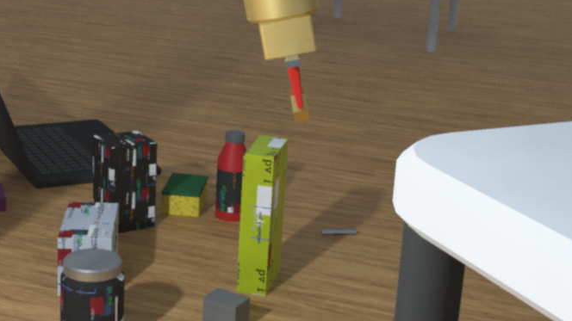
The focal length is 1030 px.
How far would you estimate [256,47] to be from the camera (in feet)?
9.408

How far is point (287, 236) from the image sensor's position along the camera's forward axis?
1551 millimetres

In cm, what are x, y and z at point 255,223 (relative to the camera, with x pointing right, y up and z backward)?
(-3.9, -8.0, -131.9)

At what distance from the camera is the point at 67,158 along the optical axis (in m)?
1.793

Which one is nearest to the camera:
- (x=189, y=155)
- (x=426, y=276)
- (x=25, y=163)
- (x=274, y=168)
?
(x=426, y=276)

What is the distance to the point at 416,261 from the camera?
43.8cm

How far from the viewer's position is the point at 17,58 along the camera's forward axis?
256.9 centimetres

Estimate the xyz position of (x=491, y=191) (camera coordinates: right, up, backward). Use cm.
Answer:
(7.5, -1.1, -37.9)

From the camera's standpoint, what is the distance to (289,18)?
0.860 meters

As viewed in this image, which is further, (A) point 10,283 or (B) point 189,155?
(B) point 189,155

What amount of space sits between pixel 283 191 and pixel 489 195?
1.016m

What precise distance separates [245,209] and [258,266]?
0.258ft

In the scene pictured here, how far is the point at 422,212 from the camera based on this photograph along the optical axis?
40.1cm

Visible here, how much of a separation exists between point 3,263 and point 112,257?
287 mm

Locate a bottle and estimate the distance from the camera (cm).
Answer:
[230, 177], 157.0 cm

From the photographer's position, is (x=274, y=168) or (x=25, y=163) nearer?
(x=274, y=168)

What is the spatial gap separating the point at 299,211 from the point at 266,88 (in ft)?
2.671

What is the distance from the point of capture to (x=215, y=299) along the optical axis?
123.5 cm

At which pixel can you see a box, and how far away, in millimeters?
(262,214), 1314 millimeters
